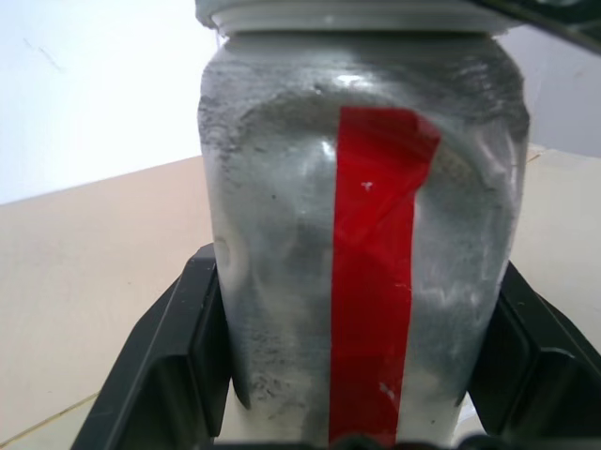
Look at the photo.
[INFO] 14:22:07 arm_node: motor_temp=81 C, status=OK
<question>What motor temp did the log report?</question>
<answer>81 C</answer>
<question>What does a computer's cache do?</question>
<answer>It keeps frequently used data somewhere fast so it can be fetched again quickly.</answer>
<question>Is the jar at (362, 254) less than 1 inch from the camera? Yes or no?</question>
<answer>no</answer>
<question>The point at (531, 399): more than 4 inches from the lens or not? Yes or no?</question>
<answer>no</answer>
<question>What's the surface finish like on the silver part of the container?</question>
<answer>Shiny, with scuffs and speckles</answer>
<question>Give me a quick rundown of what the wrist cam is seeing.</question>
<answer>A silvery container with a pale lid and a strip of red tape down its front fills the middle of the view, with black gripper fingers on either side. Behind it is a plain beige surface with white and grey areas beyond. A dark, blurry object cuts across the top right corner.</answer>
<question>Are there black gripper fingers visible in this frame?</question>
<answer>Yes, there's a black finger on each side of the container.</answer>
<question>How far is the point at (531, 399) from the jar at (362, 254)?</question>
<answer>approximately 1.5 inches</answer>
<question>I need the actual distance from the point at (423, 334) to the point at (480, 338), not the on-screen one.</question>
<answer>approximately 0.5 inches</answer>
